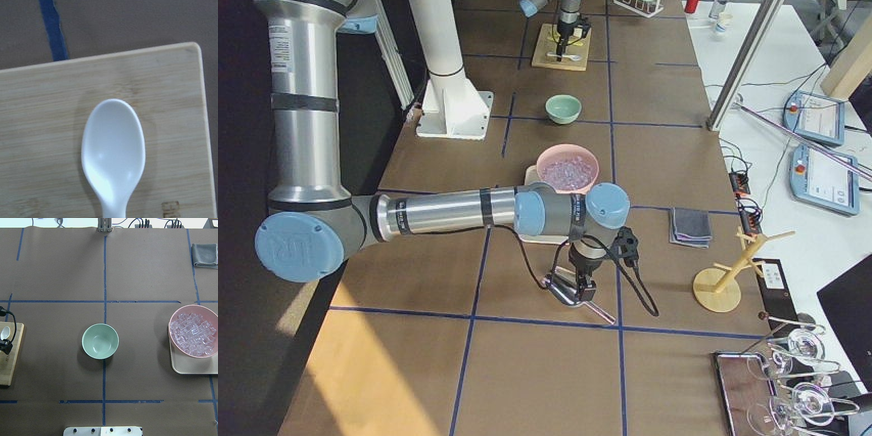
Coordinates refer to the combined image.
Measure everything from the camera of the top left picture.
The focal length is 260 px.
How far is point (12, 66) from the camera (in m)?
0.152
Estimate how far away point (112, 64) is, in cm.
13.8
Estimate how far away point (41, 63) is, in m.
0.151
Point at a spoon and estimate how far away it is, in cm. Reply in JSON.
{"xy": [113, 164], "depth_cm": 13.8}
